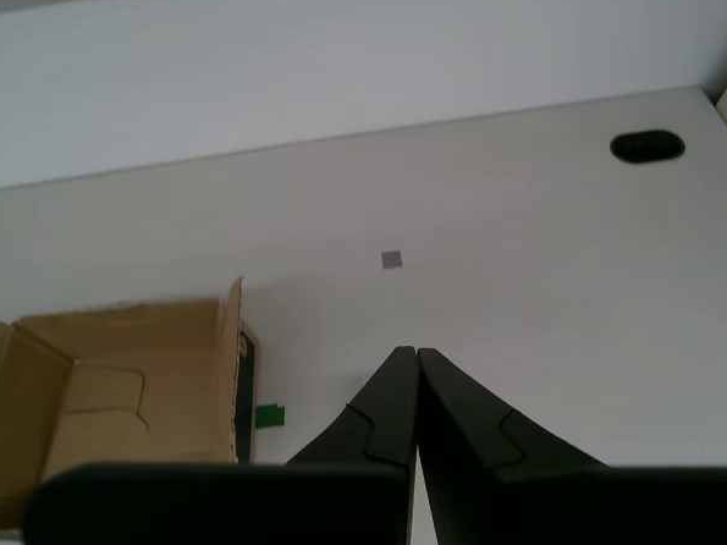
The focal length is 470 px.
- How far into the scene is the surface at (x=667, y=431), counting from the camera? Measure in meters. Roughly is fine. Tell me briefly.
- Seen from the camera, the surface at (x=667, y=431) lies at a depth of 0.44 m.
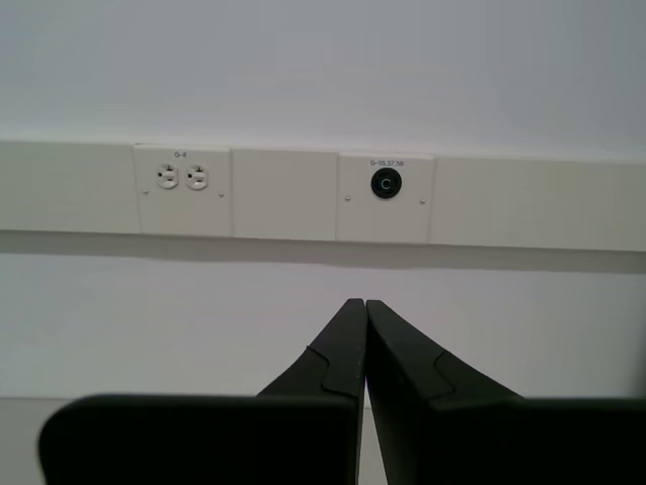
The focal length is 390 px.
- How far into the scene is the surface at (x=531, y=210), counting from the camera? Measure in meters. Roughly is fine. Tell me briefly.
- Seen from the camera, the surface at (x=531, y=210) lies at a depth of 0.50 m.
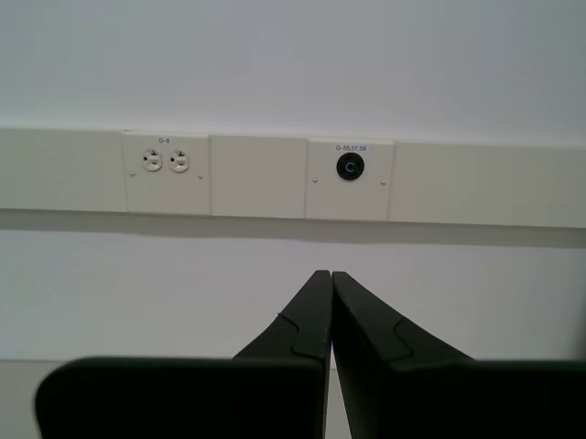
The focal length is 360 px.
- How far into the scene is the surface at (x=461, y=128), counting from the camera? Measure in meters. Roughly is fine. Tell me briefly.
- Seen from the camera, the surface at (x=461, y=128) lies at a depth of 0.50 m.
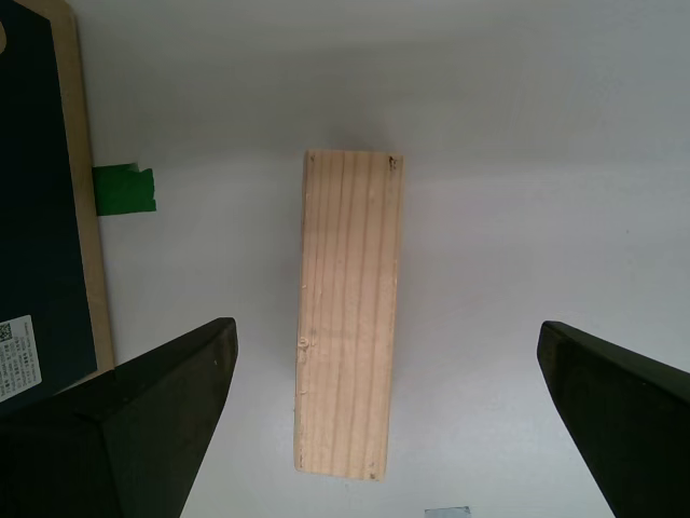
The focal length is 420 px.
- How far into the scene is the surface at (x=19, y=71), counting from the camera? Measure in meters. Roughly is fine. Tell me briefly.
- Seen from the camera, the surface at (x=19, y=71) lies at a depth of 0.18 m.
